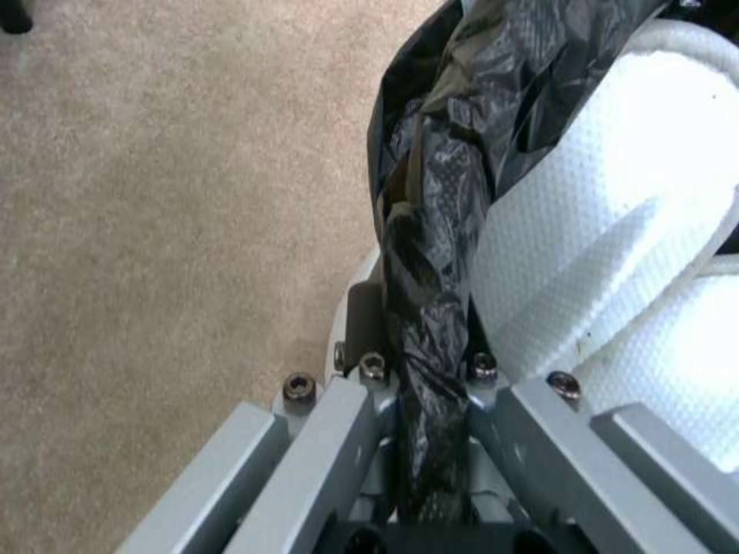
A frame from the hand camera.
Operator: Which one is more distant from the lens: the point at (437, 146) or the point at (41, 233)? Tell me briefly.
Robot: The point at (41, 233) sits farther back.
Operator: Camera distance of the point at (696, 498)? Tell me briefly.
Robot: 6.3 centimeters.
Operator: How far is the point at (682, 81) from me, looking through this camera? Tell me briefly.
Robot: Approximately 12.3 centimeters.
